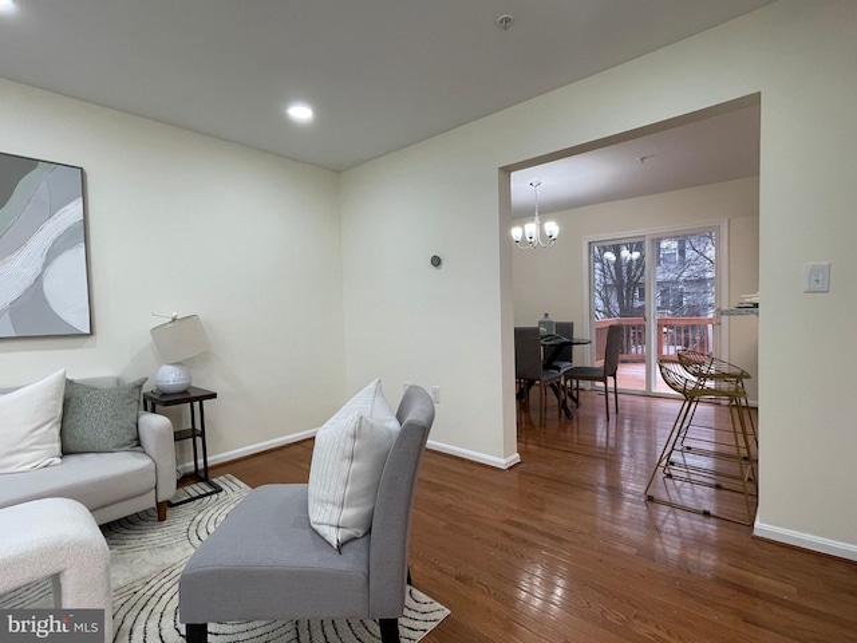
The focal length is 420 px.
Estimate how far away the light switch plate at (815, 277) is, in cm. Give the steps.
Edge pixels: (817, 262), (817, 293)
Physical size ≈ 13.4 cm
Apparent size = 293 - 262 = 31 px
Distance = focal length × physical size / apparent size = 420 × 13.4 / 31 = 181.5 cm
